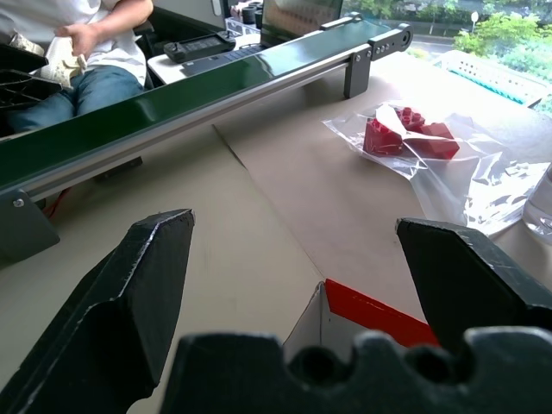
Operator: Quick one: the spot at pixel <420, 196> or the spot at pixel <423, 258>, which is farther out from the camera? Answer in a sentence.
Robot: Between the spot at pixel <423, 258> and the spot at pixel <420, 196>, the one lying at greater depth is the spot at pixel <420, 196>.
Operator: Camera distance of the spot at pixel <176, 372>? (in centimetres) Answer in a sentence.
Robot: The estimated depth of the spot at pixel <176, 372> from the camera is 4.5 centimetres.
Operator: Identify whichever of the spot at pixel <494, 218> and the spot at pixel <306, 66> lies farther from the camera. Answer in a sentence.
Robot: Of the two, the spot at pixel <494, 218> and the spot at pixel <306, 66>, the farther is the spot at pixel <306, 66>.
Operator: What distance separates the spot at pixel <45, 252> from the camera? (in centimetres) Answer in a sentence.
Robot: Measured from the camera, the spot at pixel <45, 252> is 31.3 centimetres away.
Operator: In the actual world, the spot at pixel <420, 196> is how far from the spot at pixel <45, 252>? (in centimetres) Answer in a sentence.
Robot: In the real scene, the spot at pixel <420, 196> and the spot at pixel <45, 252> are separated by 35.2 centimetres, point to point.
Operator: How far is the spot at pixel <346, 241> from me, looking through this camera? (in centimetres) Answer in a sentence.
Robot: The camera is separated from the spot at pixel <346, 241> by 30.4 centimetres.
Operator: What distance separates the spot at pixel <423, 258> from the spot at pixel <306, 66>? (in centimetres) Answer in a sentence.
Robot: The vector from the spot at pixel <423, 258> to the spot at pixel <306, 66> has a length of 40.3 centimetres.
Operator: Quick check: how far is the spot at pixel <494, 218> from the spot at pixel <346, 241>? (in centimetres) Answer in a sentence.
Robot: The spot at pixel <494, 218> and the spot at pixel <346, 241> sit about 13.7 centimetres from each other.
